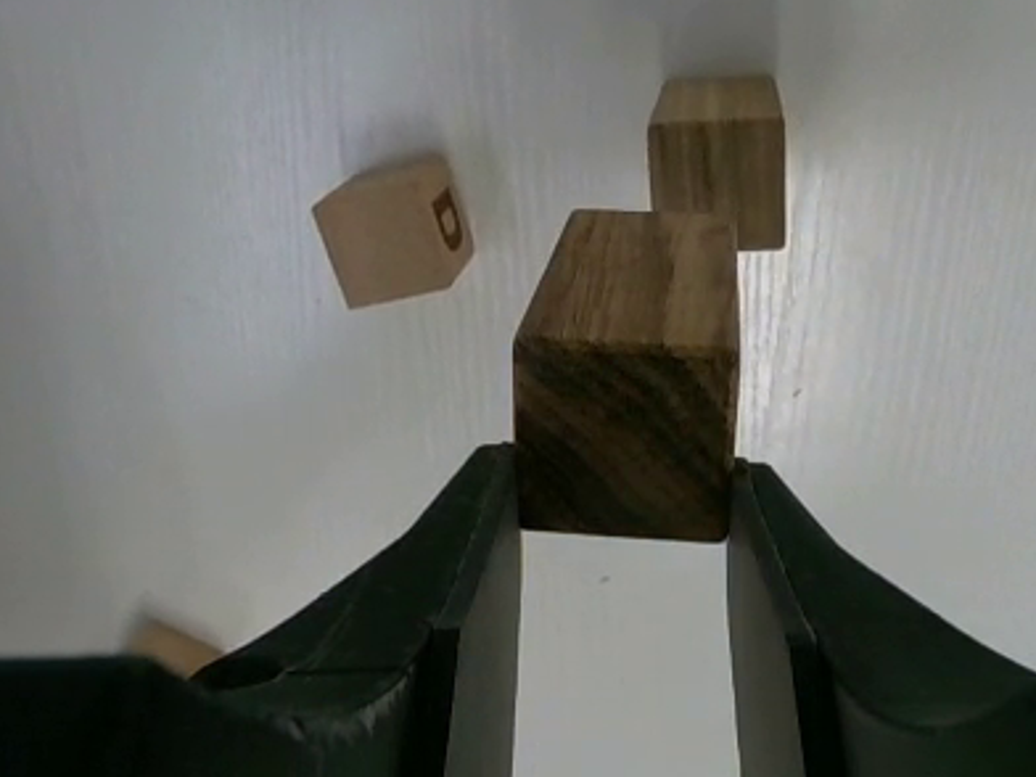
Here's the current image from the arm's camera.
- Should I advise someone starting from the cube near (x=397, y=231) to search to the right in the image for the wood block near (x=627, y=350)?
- Yes.
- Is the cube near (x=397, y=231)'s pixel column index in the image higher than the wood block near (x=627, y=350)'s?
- No.
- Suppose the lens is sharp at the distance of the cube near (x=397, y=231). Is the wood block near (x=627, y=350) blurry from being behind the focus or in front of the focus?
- In front of the focus.
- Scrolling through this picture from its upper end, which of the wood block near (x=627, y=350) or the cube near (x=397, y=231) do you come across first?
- The cube.
